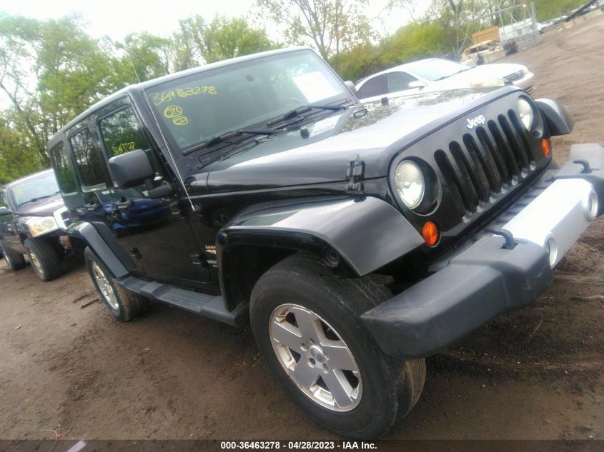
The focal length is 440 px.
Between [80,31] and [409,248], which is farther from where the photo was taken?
[80,31]

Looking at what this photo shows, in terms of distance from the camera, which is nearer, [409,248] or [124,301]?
[409,248]

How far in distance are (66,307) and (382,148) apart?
5254 millimetres

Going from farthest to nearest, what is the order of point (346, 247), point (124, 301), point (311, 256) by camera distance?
1. point (124, 301)
2. point (311, 256)
3. point (346, 247)

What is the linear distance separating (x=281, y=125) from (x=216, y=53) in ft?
98.1

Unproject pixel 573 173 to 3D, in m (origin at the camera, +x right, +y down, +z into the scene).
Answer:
(1.49, -0.29, 2.39)

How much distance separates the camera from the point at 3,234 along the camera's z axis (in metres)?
8.57

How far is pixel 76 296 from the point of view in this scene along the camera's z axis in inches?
236

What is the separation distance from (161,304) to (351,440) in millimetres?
3146

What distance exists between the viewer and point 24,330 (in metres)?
5.20

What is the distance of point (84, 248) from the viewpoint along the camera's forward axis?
446 cm

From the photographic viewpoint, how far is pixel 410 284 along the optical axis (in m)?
2.01

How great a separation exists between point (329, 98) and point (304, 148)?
3.99ft

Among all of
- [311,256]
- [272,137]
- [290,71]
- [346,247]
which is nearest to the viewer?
[346,247]

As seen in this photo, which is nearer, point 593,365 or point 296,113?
point 593,365

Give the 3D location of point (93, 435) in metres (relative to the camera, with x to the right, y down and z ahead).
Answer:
(-1.35, 1.36, 2.83)

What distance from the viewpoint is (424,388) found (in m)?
2.46

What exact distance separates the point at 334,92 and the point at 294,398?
227 cm

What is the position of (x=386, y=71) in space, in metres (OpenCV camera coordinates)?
(1.91, -3.50, 9.91)

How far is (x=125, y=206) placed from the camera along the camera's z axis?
342cm

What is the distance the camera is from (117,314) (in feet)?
14.8

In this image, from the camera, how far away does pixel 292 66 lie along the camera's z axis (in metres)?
3.38

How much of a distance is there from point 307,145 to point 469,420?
63.9 inches
